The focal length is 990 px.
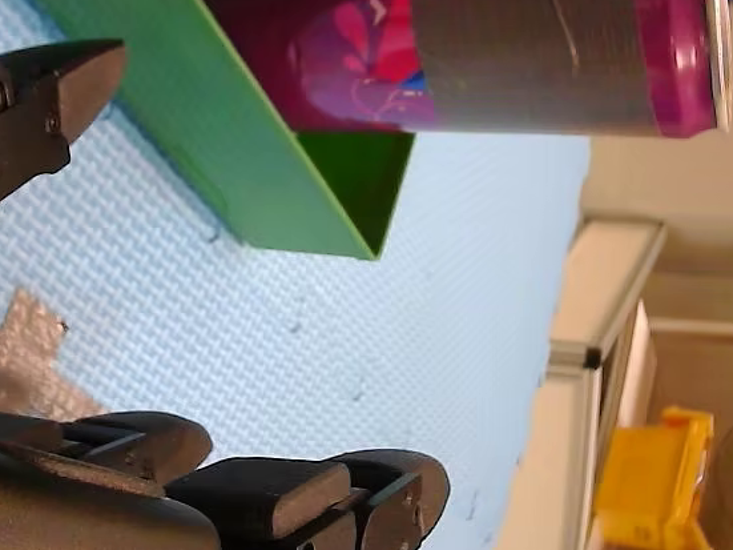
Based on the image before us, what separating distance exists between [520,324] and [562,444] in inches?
32.43

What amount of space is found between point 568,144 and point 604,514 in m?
1.00

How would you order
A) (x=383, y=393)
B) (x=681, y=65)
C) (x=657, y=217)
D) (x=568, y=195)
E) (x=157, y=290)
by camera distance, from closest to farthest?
(x=681, y=65), (x=157, y=290), (x=383, y=393), (x=568, y=195), (x=657, y=217)

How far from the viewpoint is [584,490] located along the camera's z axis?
1304 millimetres

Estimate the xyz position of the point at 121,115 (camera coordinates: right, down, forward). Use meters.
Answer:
(-0.060, -0.040, 0.234)

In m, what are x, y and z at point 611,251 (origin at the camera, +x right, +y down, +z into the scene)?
(0.431, -0.041, 1.660)

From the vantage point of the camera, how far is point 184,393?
26.9 cm

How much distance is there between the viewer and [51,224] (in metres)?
0.22

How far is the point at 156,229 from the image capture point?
0.25m

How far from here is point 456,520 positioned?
48.0 centimetres

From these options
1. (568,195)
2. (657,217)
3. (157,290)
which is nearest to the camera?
(157,290)

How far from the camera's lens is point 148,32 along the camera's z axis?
0.20 meters

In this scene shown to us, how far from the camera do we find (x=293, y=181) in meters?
0.24

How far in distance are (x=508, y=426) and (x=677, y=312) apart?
1.37 metres

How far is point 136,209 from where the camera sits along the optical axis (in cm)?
24.4

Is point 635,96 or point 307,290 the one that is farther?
point 307,290

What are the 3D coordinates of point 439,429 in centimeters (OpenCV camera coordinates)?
(3.4, 7.1, 44.4)

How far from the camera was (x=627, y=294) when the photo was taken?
149.6 cm

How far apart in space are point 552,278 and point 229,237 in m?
0.34

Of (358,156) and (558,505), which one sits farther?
(558,505)

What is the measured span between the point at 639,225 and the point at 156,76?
164.4cm

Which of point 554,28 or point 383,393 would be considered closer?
point 554,28

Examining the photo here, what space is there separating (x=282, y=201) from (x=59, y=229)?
0.202 ft
